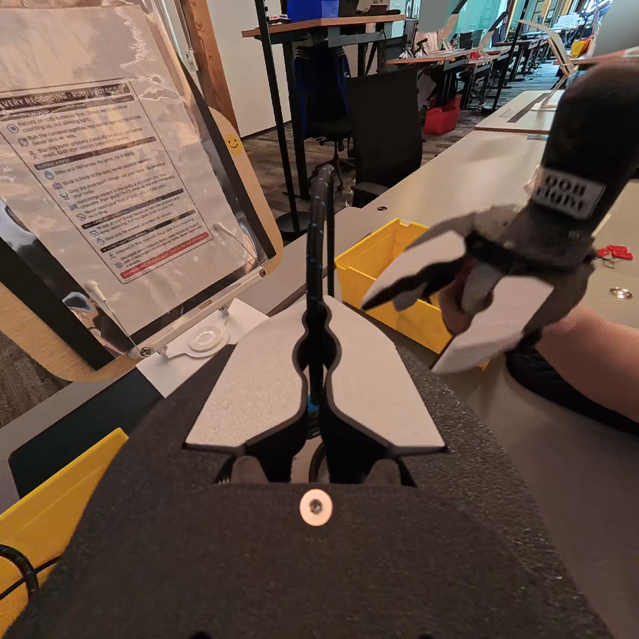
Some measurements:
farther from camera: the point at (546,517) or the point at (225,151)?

The point at (225,151), by depth.

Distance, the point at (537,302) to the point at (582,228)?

Around 3.0in.

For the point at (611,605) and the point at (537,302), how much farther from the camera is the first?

Depth difference is 3.4in.

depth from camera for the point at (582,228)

It's about 7.3in away.

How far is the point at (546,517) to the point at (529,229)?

Roughly 12.5in.

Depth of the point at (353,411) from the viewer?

It's about 2.8in away.

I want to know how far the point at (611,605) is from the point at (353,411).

~15.5in

